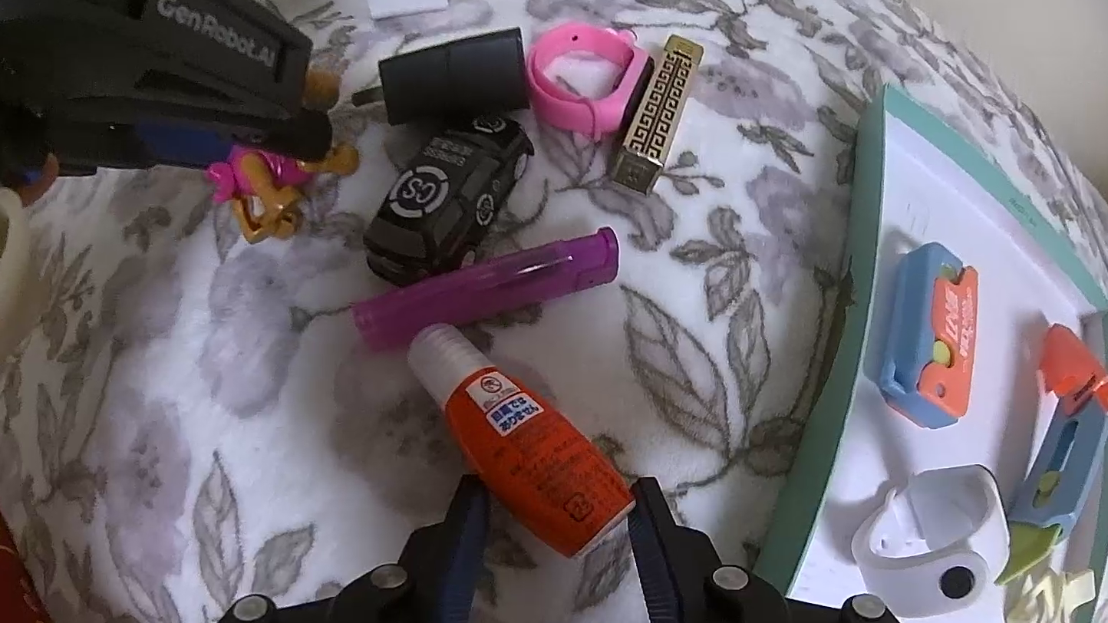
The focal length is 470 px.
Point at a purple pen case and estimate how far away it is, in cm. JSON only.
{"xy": [484, 288], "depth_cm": 13.4}
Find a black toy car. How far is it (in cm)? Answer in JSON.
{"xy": [446, 200], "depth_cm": 12.9}
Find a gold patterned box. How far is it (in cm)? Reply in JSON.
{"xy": [657, 120], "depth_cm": 14.8}
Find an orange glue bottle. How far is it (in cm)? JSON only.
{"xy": [526, 438], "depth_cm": 10.9}
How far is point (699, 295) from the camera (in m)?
0.152
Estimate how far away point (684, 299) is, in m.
0.151
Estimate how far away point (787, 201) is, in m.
0.164
